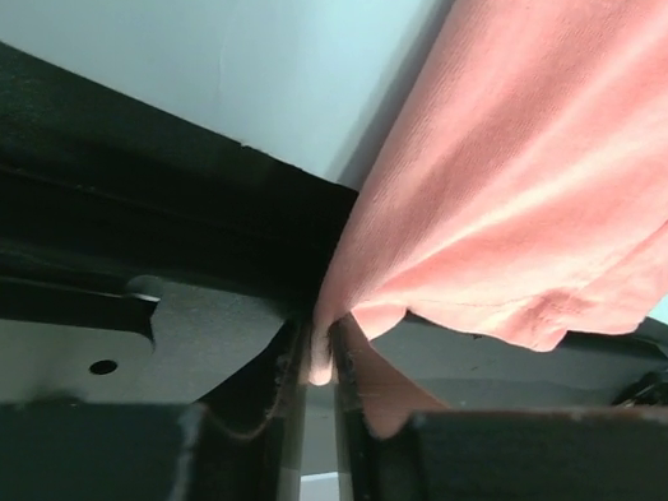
Tell me which of the point at column 518, row 253 and the point at column 648, row 270 sits nearer to the lens.
Answer:
point at column 518, row 253
For this image, determine the depth of the point at column 342, row 204. I need it in mm.
Answer:
132
Estimate the camera's range to the point at column 434, row 9. I need it in mm.
Answer:
97
What's the distance to the point at column 293, row 291 from the camera position? I need it in mm.
Answer:
138
What depth would a depth sensor at the camera report for the point at column 138, row 78? I need it in mm.
Answer:
86
Not the pixel distance, the real one: how far is the point at column 292, row 26 from the point at column 648, row 270? I need it in mm.
Answer:
195
